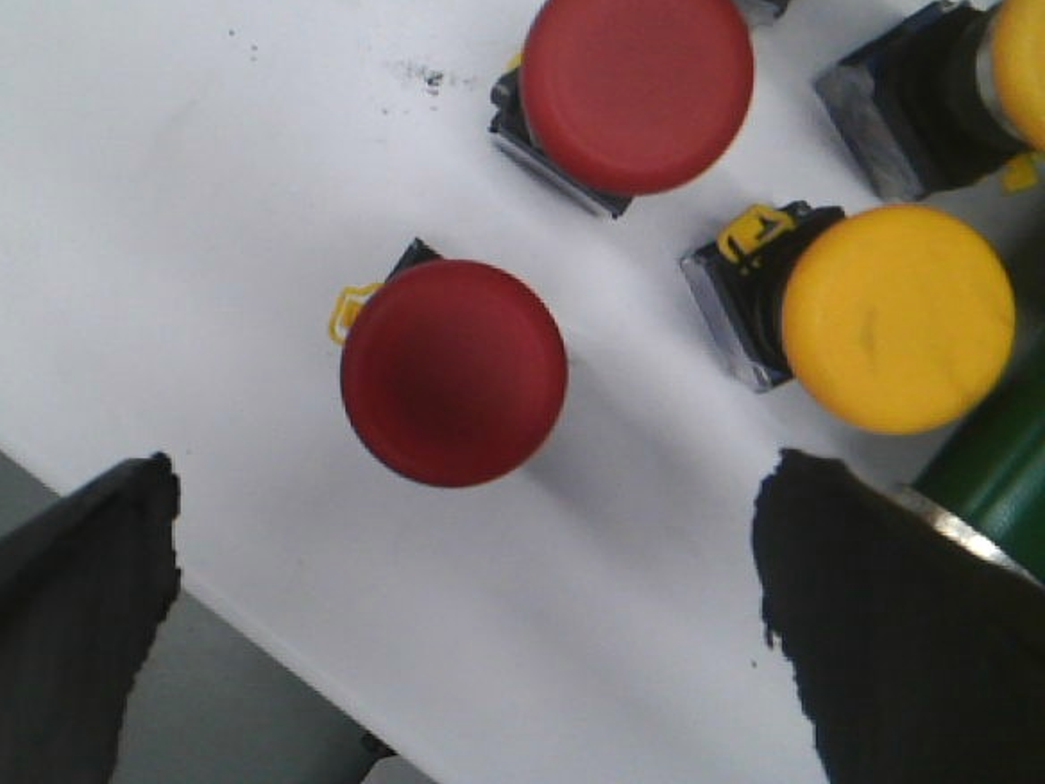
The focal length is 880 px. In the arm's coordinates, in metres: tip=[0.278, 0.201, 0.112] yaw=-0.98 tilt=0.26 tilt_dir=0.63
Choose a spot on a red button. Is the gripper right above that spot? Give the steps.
Red button: at (455, 373)
Where the gripper would land: (469, 495)
Gap right in the picture ≈ -0.003 m
Gap up in the picture ≈ 0.020 m
Picture right, in the arm's axes = (cos(yaw), sin(yaw)) = (cos(-0.98), sin(-0.98)) = (0.557, -0.830)
Picture up, in the arm's axes = (-sin(yaw), cos(yaw)) = (0.830, 0.557)
Move = gap right · picture right + gap up · picture up = -0.003 · (0.557, -0.830) + 0.020 · (0.830, 0.557) = (0.015, 0.014) m
Target = tip + move = (0.278, 0.201) + (0.015, 0.014) = (0.293, 0.215) m
Length of the move = √(0.015² + 0.014²) = 0.021 m
Lined up (within 0.02 m)? 0.021 ≥ 0.02, so no
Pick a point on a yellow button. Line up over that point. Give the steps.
Yellow button: at (893, 315)
Where the gripper would land: (469, 495)
Gap right in the picture ≈ 0.069 m
Gap up in the picture ≈ 0.032 m
Picture right, in the arm's axes = (cos(yaw), sin(yaw)) = (cos(-0.98), sin(-0.98)) = (0.557, -0.830)
Picture up, in the arm's axes = (-sin(yaw), cos(yaw)) = (0.830, 0.557)
Move = gap right · picture right + gap up · picture up = 0.069 · (0.557, -0.830) + 0.032 · (0.830, 0.557) = (0.065, -0.039) m
Target = tip + move = (0.278, 0.201) + (0.065, -0.039) = (0.343, 0.162) m
Length of the move = √(0.065² + (-0.039)²) = 0.076 m
Already lined up (within 0.02 m)? 0.076 ≥ 0.02, so no
